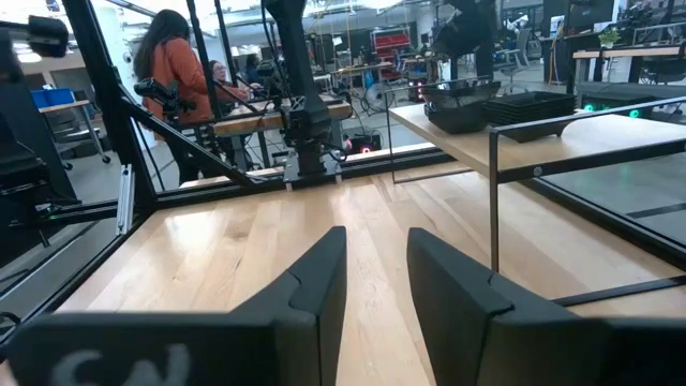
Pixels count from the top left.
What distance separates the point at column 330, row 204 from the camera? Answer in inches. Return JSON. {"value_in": 26.0}
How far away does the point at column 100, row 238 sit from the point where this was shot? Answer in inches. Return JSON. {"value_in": 25.4}
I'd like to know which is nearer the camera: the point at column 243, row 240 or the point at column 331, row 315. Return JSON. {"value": "point at column 331, row 315"}
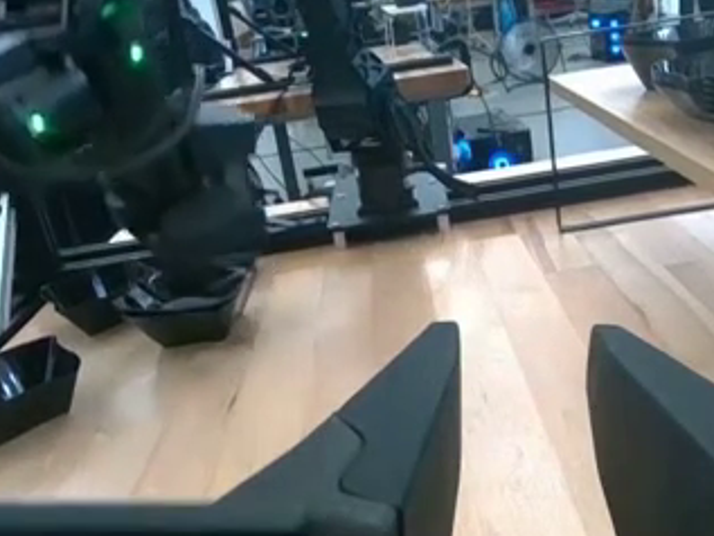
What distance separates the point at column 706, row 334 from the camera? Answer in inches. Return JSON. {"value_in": 18.5}
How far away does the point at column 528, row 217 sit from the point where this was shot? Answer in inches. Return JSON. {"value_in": 29.5}
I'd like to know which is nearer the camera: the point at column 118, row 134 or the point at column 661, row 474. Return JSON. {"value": "point at column 661, row 474"}
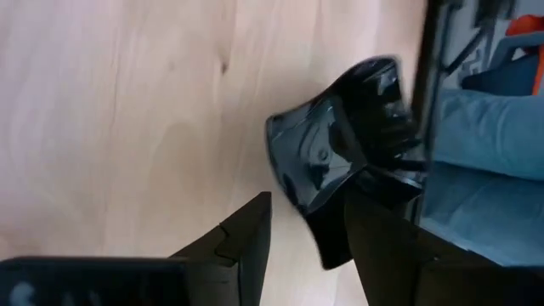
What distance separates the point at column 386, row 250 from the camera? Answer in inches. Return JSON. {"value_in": 2.9}
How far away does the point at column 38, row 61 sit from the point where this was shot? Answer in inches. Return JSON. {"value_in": 4.2}
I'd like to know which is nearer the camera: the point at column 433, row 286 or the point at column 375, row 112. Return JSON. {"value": "point at column 433, row 286"}
